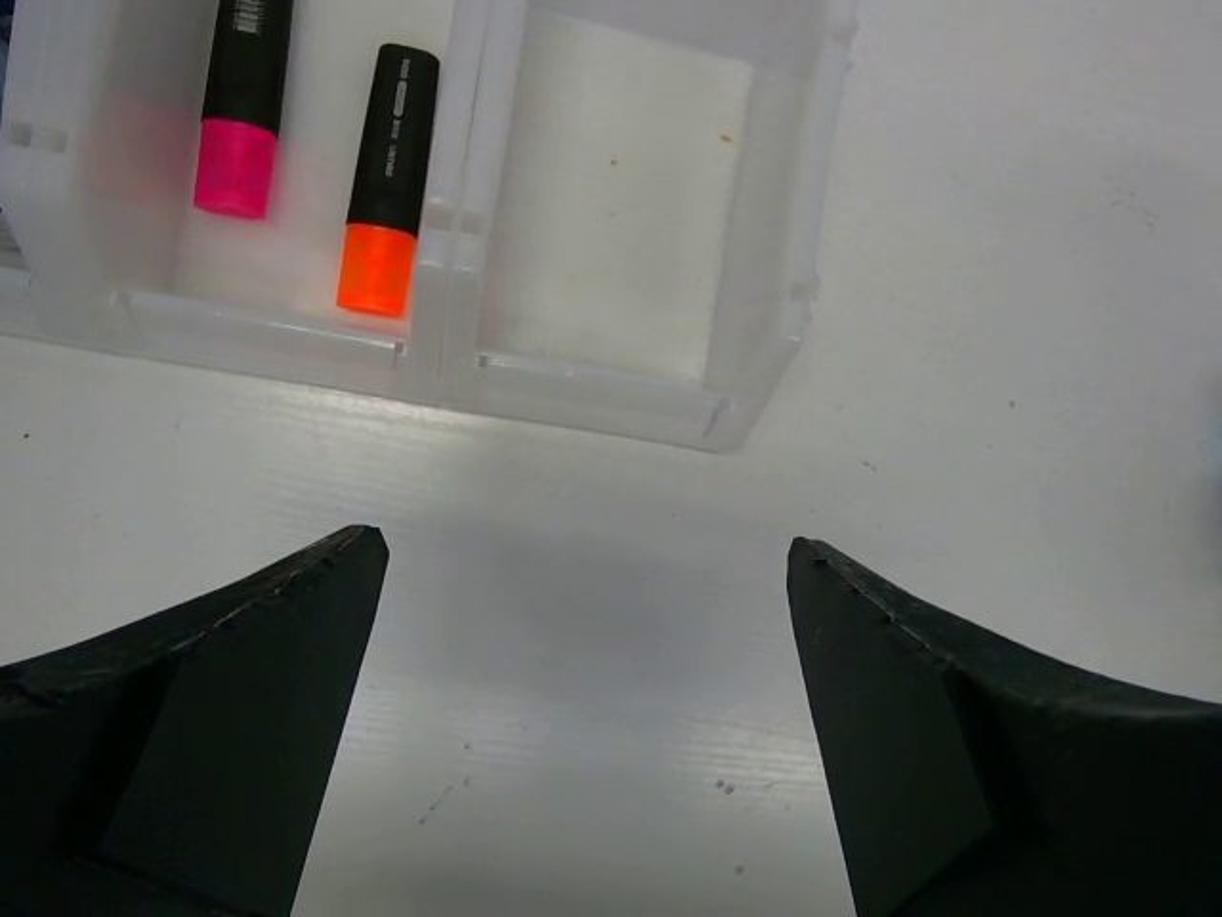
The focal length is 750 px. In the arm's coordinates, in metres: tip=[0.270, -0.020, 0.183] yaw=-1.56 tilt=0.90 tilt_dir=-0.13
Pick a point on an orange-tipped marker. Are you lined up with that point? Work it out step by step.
Orange-tipped marker: pixel (392, 163)
Spot straight below the gripper: (528, 505)
Gap right in the image: about -0.055 m
Gap up in the image: about 0.133 m
Image right, in the arm's axes = (cos(yaw), sin(yaw)) = (cos(-1.56), sin(-1.56)) = (0.011, -1.000)
Image up, in the arm's axes = (-sin(yaw), cos(yaw)) = (1.000, 0.011)
Move = gap right * image right + gap up * image up = -0.055 * (0.011, -1.000) + 0.133 * (1.000, 0.011) = (0.132, 0.056) m
Goal = tip + move = (0.270, -0.020) + (0.132, 0.056) = (0.402, 0.036) m
Length of the move = sqrt(0.132^2 + 0.056^2) = 0.143 m
Lined up (within 0.02 m)? 0.143 >= 0.02, so no
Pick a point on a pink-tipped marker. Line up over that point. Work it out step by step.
Pink-tipped marker: pixel (243, 100)
Spot straight below the gripper: (528, 505)
Gap right in the image: about -0.108 m
Gap up in the image: about 0.152 m
Image right, in the arm's axes = (cos(yaw), sin(yaw)) = (cos(-1.56), sin(-1.56)) = (0.011, -1.000)
Image up, in the arm's axes = (-sin(yaw), cos(yaw)) = (1.000, 0.011)
Move = gap right * image right + gap up * image up = -0.108 * (0.011, -1.000) + 0.152 * (1.000, 0.011) = (0.151, 0.110) m
Goal = tip + move = (0.270, -0.020) + (0.151, 0.110) = (0.421, 0.090) m
Length of the move = sqrt(0.151^2 + 0.110^2) = 0.187 m
Lined up to begin with (within 0.02 m)? 0.187 >= 0.02, so no
